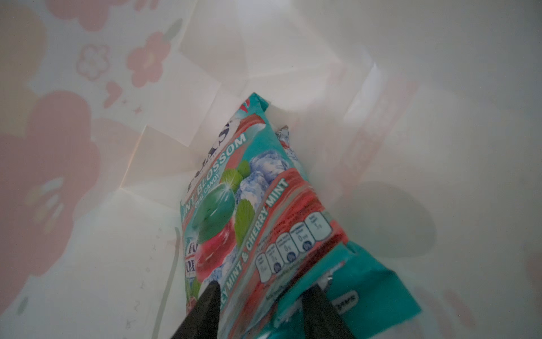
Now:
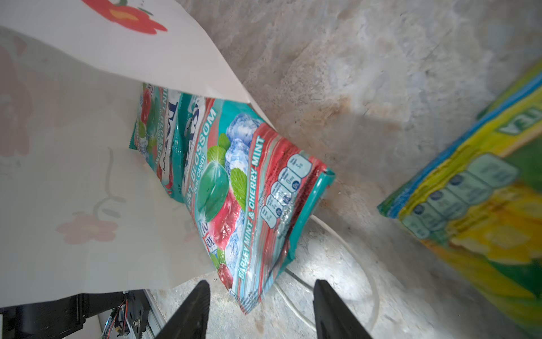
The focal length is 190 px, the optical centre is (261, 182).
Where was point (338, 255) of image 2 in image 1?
out of view
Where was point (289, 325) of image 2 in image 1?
out of view
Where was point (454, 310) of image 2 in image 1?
out of view
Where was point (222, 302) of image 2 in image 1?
out of view
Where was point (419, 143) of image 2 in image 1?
out of view
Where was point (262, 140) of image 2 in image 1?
moved
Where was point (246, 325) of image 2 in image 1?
out of view
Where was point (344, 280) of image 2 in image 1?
out of view
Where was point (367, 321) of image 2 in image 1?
out of view
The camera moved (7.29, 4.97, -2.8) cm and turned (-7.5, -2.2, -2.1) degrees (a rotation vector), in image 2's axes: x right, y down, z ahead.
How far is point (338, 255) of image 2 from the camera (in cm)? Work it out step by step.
In image 1: out of view, so can't triangulate
Depth by eye ≈ 12.9 cm
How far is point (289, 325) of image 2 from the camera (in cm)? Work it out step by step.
In image 1: out of view, so can't triangulate
Depth by eye ≈ 15.2 cm
